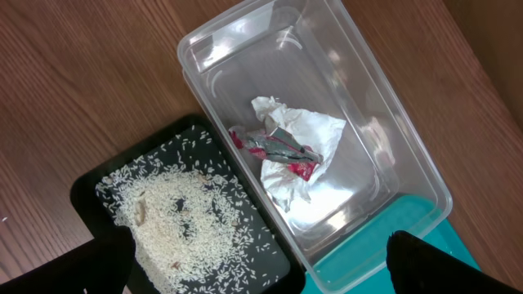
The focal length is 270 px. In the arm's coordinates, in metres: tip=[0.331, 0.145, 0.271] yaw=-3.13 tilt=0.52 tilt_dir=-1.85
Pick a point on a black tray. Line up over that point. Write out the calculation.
Black tray: pixel (95, 213)
Spot straight below the gripper: (228, 180)
Gap right in the picture ≈ -0.170 m
Gap up in the picture ≈ -0.042 m
Picture right, in the arm's axes = (cos(yaw), sin(yaw)) = (cos(-3.13), sin(-3.13)) = (-1.000, -0.012)
Picture up, in the arm's axes = (-sin(yaw), cos(yaw)) = (0.012, -1.000)
Move = gap right * picture right + gap up * picture up = -0.170 * (-1.000, -0.012) + (-0.042) * (0.012, -1.000) = (0.169, 0.044) m
Goal = tip + move = (0.331, 0.145) + (0.169, 0.044) = (0.500, 0.189) m
Length of the move = sqrt(0.169^2 + 0.044^2) = 0.175 m
Lined up before the move (within 0.02 m)? 0.175 >= 0.02, so no
